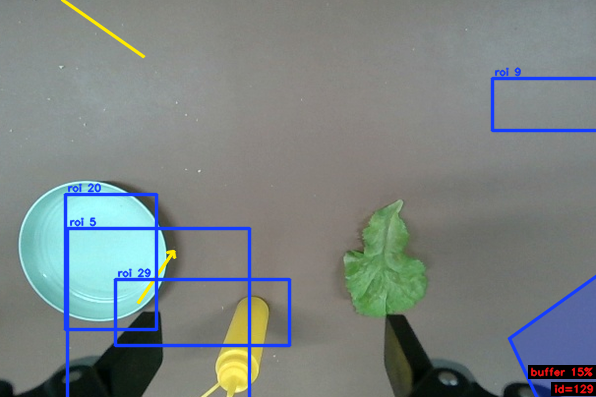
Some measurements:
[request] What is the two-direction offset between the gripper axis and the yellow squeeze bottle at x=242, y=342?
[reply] left 55 mm; down 151 mm
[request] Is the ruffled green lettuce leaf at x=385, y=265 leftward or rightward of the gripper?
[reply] right
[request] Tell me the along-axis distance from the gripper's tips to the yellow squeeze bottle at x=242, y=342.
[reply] approx. 253 mm
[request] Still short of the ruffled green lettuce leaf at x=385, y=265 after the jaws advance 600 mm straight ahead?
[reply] no
